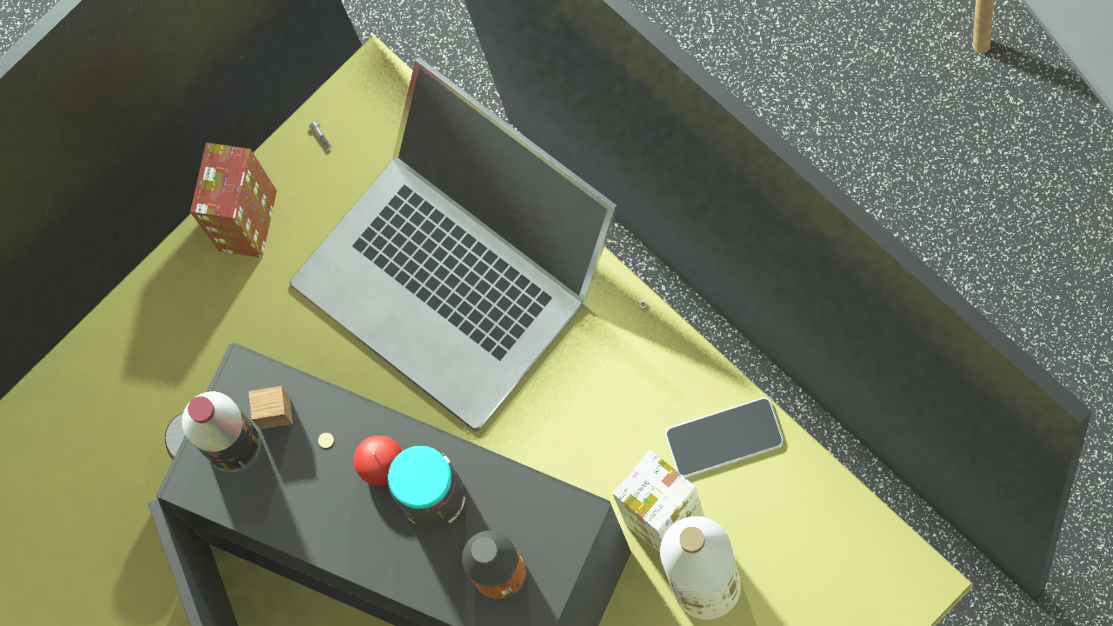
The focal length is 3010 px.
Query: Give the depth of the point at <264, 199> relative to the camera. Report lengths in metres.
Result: about 4.07 m
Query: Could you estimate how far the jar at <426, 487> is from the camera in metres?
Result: about 3.56 m
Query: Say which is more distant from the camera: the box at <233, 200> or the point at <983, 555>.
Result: the point at <983, 555>
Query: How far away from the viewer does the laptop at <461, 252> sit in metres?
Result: about 4.06 m
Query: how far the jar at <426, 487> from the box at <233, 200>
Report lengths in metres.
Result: about 0.58 m
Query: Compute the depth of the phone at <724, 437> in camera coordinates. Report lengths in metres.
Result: about 3.96 m
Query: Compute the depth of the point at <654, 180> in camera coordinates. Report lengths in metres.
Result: about 4.31 m
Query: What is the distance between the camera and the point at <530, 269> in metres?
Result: about 4.04 m
